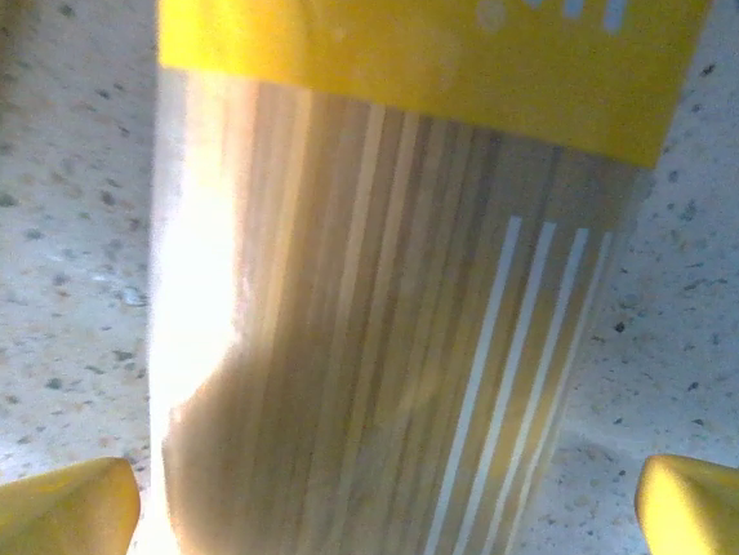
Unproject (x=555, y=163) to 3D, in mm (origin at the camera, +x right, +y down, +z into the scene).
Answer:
(26, -16, 70)

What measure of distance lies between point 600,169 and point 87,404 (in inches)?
4.36

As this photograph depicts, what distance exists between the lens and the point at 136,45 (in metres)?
0.09

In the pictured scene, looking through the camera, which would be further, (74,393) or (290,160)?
(74,393)

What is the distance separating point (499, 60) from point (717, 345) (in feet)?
0.26

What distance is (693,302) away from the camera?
0.327ft

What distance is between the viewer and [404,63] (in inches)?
2.47

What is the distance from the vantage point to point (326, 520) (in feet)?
0.26

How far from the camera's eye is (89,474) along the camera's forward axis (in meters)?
0.08

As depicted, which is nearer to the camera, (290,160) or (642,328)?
(290,160)

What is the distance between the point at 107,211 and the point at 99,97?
0.02 meters

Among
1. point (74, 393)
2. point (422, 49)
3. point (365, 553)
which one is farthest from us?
point (74, 393)

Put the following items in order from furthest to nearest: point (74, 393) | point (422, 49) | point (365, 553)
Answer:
point (74, 393) > point (365, 553) > point (422, 49)

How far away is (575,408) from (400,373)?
0.05 metres

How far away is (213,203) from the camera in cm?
6.9

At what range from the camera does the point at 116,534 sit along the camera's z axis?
0.09 m

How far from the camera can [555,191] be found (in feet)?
0.23

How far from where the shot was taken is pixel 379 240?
6.9cm

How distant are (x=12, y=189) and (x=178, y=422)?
0.06 m

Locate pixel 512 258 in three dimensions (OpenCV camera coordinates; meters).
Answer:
(0.021, -0.003, 0.073)

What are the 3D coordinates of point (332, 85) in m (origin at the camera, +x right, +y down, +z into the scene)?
(-0.005, -0.023, 0.063)

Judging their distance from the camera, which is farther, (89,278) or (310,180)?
(89,278)
